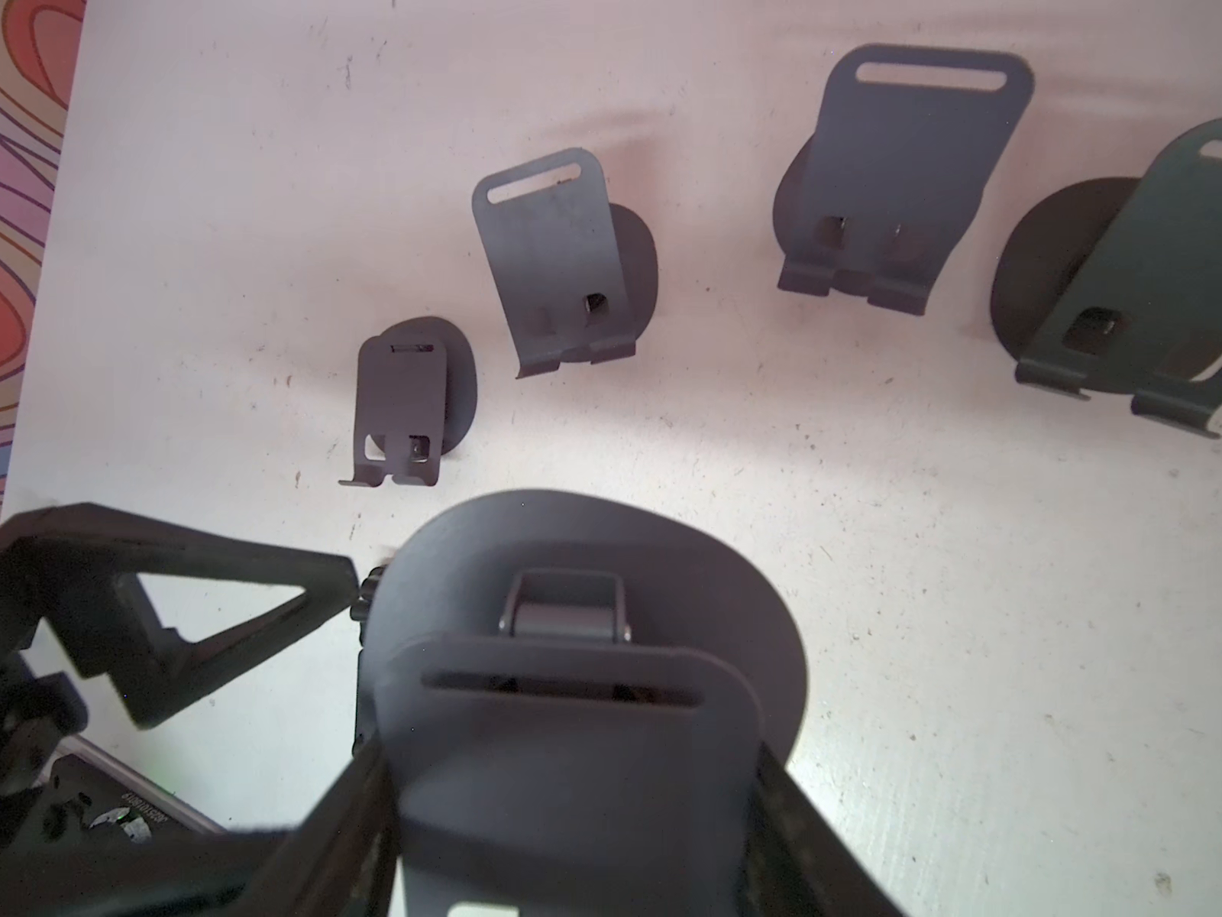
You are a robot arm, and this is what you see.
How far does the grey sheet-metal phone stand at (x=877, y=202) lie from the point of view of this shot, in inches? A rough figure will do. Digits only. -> 8
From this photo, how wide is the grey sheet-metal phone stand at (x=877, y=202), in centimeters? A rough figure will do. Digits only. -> 6
